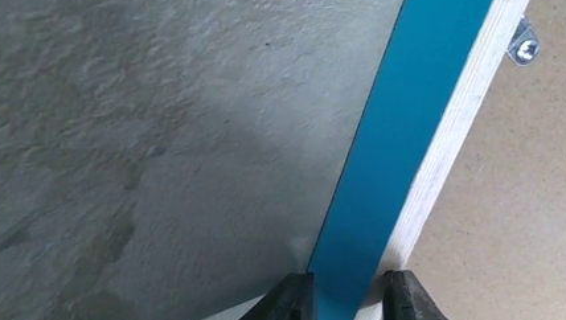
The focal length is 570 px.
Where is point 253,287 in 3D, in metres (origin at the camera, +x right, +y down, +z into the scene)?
(-0.007, 0.032, 0.144)

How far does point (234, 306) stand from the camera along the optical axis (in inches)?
5.60

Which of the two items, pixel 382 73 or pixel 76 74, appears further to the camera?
pixel 382 73

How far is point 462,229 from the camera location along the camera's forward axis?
0.164 meters

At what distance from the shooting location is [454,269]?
6.78 inches

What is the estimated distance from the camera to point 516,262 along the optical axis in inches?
7.18

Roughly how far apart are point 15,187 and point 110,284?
0.031 metres

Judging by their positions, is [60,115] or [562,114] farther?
[562,114]

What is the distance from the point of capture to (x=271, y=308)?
0.111 metres

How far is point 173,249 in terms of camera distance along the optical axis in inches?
4.64

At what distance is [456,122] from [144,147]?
67 mm

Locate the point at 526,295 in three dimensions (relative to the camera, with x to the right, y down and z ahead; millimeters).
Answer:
(89, 50, 195)

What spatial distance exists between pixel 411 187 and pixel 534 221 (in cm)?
7.2

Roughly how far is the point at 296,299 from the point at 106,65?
0.194 feet

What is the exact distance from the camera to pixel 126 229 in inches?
4.22

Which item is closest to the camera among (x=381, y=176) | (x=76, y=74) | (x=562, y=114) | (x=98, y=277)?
(x=76, y=74)

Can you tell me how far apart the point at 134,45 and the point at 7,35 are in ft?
0.054

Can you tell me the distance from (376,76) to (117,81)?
0.191 ft

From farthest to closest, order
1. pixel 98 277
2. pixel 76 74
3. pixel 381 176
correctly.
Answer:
pixel 381 176, pixel 98 277, pixel 76 74

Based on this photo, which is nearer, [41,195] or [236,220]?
[41,195]

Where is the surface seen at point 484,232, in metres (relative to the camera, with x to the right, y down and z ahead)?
(0.063, 0.022, 0.169)

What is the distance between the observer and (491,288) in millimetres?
185

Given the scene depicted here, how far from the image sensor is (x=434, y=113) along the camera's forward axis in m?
0.120
